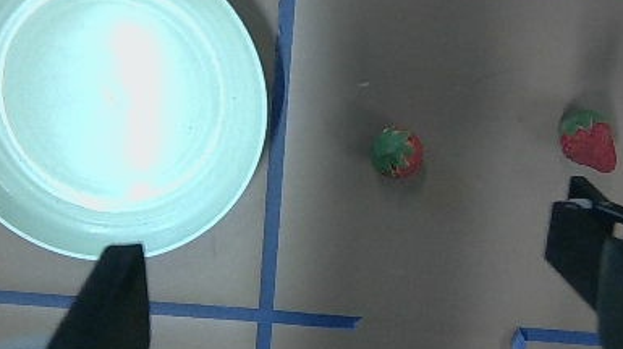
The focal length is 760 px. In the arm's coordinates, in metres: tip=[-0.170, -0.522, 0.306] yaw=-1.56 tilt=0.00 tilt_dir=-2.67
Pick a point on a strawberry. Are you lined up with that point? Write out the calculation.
Strawberry: at (586, 139)
Where the gripper would land: (347, 40)
Offset right in the image ≈ 0.137 m
Offset up in the image ≈ -0.055 m
Image right, in the arm's axes = (cos(yaw), sin(yaw)) = (cos(-1.56), sin(-1.56)) = (0.011, -1.000)
Image up, in the arm's axes = (-sin(yaw), cos(yaw)) = (1.000, 0.011)
Move = offset right × image right + offset up × image up = 0.137 × (0.011, -1.000) + (-0.055) × (1.000, 0.011) = (-0.053, -0.138) m
Target = tip + move = (-0.170, -0.522) + (-0.053, -0.138) = (-0.223, -0.660) m
Distance to move = √((-0.053)² + (-0.138)²) = 0.148 m
Lined up (within 0.02 m)? 0.148 ≥ 0.02, so no
